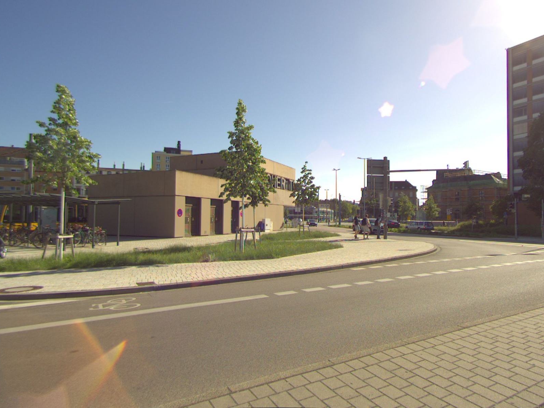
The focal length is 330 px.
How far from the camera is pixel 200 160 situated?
33.9 meters

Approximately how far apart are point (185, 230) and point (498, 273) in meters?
20.2

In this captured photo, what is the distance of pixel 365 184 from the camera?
1034 inches

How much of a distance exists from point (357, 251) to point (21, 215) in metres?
22.4

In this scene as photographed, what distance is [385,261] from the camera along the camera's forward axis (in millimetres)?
10729

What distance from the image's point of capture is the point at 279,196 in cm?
3944

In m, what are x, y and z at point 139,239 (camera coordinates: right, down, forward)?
(-8.13, 2.08, 20.83)

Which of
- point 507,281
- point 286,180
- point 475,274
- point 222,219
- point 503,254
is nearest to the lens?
point 507,281

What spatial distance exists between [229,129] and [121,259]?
6.30 meters

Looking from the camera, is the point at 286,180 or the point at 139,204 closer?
the point at 139,204

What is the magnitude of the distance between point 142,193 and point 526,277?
908 inches

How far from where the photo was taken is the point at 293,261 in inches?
412

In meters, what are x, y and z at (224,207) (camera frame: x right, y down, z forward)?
(-4.05, 0.26, 28.97)

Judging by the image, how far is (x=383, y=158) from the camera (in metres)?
26.0

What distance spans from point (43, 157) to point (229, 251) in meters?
6.72

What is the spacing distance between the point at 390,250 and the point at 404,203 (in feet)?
220

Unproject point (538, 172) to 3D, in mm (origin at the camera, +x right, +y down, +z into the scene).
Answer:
(36561, -4131, 45012)

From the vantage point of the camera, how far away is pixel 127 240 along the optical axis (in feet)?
66.4

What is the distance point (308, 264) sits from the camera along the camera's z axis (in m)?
9.67

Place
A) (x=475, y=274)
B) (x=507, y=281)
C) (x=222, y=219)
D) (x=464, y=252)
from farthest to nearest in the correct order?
(x=222, y=219)
(x=464, y=252)
(x=475, y=274)
(x=507, y=281)

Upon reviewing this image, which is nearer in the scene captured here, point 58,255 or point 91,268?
point 91,268

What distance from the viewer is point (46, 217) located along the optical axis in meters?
24.1

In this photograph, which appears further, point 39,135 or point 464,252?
point 464,252
